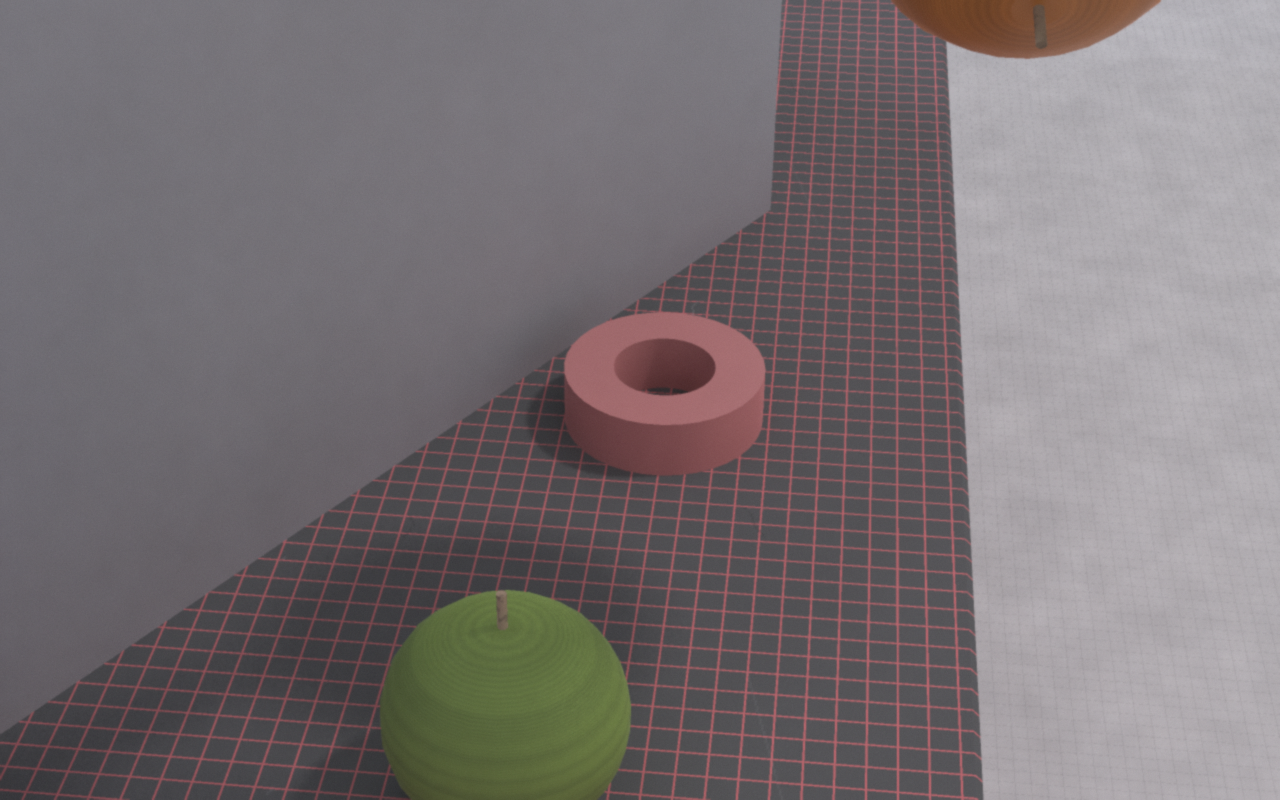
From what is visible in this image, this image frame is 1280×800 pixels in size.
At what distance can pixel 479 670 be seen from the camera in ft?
1.568

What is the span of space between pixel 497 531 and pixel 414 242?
0.289ft

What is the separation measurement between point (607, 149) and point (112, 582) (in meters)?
0.216

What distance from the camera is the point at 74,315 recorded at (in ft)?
1.651

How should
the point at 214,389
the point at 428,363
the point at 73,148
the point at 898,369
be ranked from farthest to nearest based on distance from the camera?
1. the point at 898,369
2. the point at 428,363
3. the point at 214,389
4. the point at 73,148

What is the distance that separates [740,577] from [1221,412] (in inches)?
52.05

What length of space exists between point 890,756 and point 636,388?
6.98 inches

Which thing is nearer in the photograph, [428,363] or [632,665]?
[632,665]

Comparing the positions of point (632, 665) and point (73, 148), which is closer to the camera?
point (73, 148)

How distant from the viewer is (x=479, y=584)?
587mm

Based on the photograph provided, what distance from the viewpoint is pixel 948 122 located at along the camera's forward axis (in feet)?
2.714

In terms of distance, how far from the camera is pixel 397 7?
558mm

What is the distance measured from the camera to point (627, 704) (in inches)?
19.61

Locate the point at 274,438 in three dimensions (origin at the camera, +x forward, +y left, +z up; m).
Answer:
(0.582, 0.103, -0.011)

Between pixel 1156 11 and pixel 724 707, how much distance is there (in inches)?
84.19

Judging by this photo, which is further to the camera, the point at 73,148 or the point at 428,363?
the point at 428,363

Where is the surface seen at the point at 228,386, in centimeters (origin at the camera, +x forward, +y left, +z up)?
(55.8, 11.1, 0.4)

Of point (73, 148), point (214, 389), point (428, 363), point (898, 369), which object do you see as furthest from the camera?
point (898, 369)

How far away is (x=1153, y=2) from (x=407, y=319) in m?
0.246

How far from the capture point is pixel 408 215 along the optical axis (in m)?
0.594

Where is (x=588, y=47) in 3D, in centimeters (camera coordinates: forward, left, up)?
(63.5, 1.6, 10.9)

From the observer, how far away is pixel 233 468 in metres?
0.572

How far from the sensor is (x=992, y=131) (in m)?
2.255
